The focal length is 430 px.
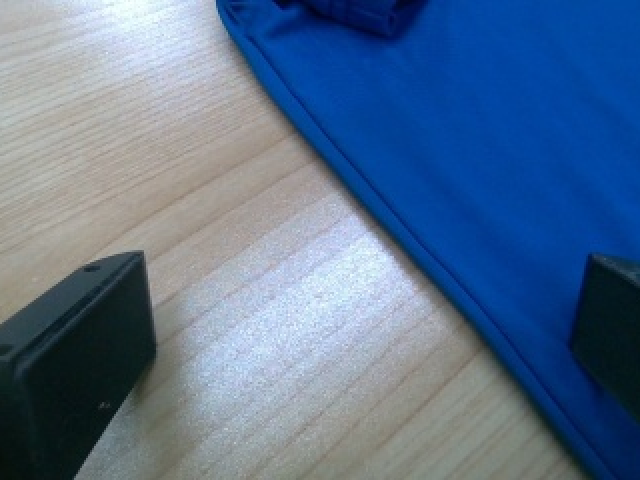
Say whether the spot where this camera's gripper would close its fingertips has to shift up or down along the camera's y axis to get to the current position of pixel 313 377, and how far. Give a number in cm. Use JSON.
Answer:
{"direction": "down", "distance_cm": 2.3}

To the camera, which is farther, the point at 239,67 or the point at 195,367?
the point at 239,67

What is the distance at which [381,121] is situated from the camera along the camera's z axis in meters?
0.124

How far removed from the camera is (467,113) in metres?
0.126

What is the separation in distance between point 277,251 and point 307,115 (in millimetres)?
44

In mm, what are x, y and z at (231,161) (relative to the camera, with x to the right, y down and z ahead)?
(-24, -22, 120)

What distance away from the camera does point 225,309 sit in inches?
3.95

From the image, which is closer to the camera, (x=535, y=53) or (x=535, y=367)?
(x=535, y=367)

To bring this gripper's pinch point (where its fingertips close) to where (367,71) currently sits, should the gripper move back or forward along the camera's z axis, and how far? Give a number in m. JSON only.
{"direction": "forward", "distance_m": 0.021}

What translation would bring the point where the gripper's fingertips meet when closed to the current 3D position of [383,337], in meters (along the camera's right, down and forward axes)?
(0.003, 0.015, -0.015)

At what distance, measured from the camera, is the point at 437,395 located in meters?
0.092

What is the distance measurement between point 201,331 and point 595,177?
111mm

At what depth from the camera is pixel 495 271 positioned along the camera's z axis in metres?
0.103

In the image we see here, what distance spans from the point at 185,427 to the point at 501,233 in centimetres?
8.6

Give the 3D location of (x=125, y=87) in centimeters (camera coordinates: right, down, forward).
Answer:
(-6.0, -4.7, 13.2)

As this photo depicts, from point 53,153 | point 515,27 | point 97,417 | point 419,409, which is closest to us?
point 97,417

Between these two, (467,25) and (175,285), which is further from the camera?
(467,25)

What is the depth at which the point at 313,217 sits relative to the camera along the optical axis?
0.365 feet

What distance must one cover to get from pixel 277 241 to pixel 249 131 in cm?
3.7

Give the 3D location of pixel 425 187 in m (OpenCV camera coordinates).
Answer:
(0.028, -0.014, 0.114)

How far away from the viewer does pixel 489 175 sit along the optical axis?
0.383 ft

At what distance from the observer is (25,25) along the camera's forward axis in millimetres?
146

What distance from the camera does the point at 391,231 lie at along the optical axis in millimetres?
108

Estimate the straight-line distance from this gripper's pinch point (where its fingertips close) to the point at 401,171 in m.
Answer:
0.028

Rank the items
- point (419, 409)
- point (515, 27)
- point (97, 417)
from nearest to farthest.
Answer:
point (97, 417)
point (419, 409)
point (515, 27)

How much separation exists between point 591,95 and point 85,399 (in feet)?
0.491

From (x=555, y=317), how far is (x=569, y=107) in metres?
0.068
